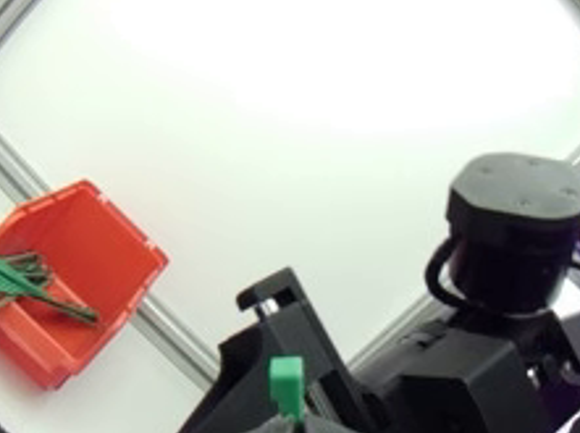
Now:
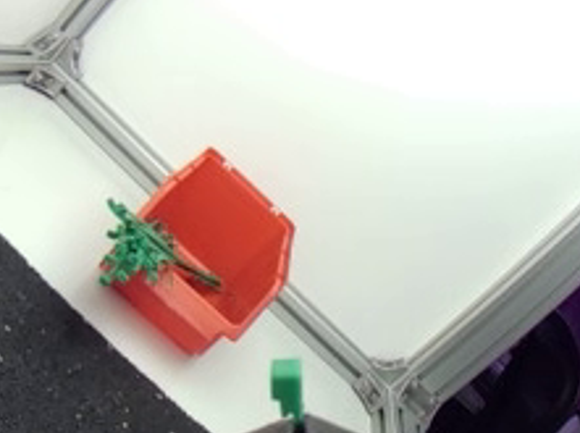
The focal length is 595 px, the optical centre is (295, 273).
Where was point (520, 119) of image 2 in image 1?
[418, 147]
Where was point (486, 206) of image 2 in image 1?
[382, 239]
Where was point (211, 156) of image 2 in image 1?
[84, 188]
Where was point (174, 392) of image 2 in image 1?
[11, 424]
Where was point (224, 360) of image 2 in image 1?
[84, 396]
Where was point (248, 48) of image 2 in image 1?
[135, 80]
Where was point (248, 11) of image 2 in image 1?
[136, 42]
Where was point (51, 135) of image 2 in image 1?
out of view
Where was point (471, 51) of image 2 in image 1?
[363, 77]
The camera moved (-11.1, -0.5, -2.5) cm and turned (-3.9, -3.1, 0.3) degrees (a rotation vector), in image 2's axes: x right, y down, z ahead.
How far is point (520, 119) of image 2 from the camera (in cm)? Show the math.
In image 1: (418, 147)
Lens distortion: too large to triangulate
Estimated depth ≈ 76.8 cm
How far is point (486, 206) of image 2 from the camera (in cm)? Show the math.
In image 1: (382, 239)
Lens distortion: too large to triangulate
Estimated depth ≈ 81.1 cm
